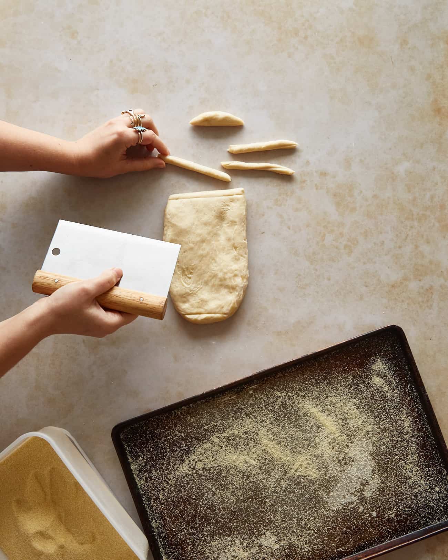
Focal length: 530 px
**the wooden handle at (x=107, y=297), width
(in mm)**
Probably around 26mm.

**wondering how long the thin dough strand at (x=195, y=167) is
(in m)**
I'd put the thin dough strand at (x=195, y=167) at 0.107m.

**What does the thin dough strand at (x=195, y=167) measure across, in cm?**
I'd say 1.1cm.

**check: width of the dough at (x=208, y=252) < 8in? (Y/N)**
Y

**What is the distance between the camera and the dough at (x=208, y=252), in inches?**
The camera is 28.7in from the dough at (x=208, y=252).

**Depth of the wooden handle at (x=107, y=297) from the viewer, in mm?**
Close to 621mm.

